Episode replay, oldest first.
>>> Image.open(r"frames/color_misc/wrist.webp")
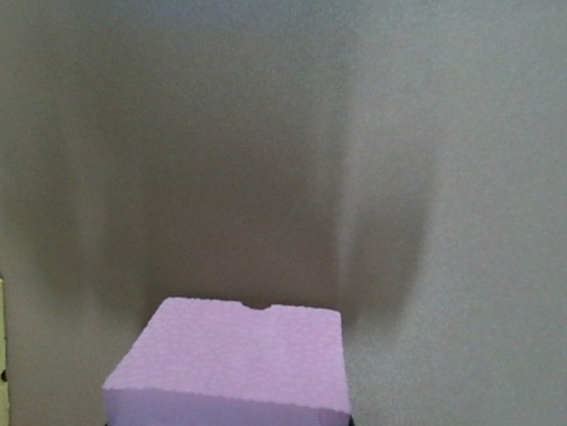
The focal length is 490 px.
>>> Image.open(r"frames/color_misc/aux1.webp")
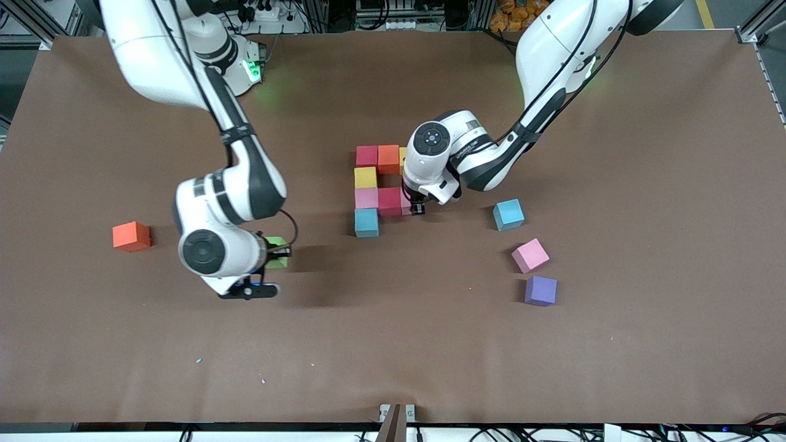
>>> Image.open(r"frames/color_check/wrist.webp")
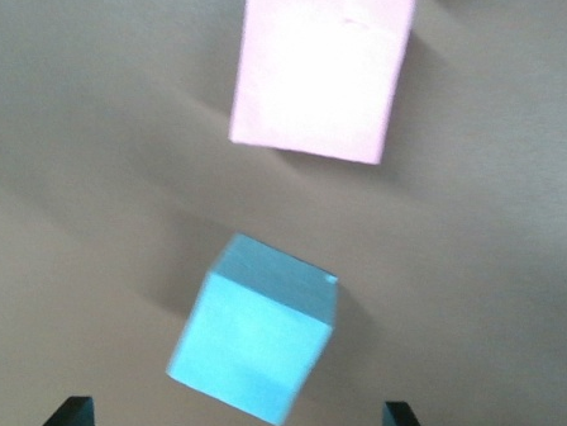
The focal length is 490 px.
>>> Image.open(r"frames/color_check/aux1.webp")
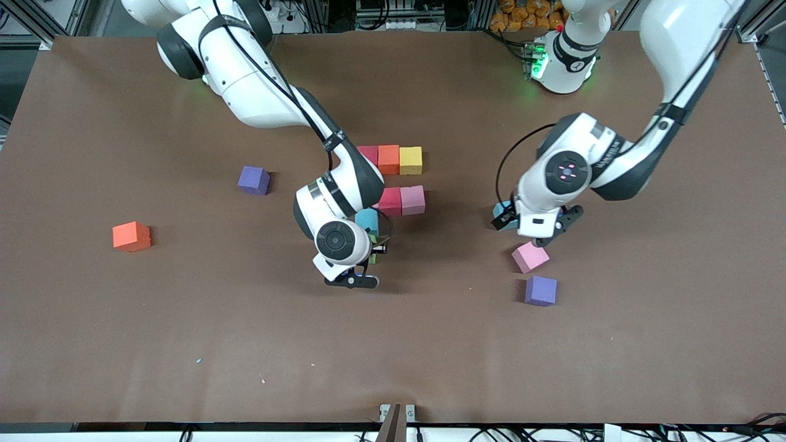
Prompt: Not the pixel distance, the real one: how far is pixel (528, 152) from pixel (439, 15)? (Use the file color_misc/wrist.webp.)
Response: That's roughly 51 millimetres.

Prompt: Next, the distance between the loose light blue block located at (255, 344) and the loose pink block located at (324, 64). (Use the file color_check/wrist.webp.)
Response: Looks like 122 millimetres.

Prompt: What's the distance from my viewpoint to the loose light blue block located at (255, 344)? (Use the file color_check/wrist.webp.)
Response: Estimated at 219 millimetres.

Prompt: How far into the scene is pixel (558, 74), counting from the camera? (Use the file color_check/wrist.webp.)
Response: About 230 millimetres from the camera.

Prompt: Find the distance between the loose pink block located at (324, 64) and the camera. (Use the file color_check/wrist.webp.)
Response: About 186 millimetres from the camera.

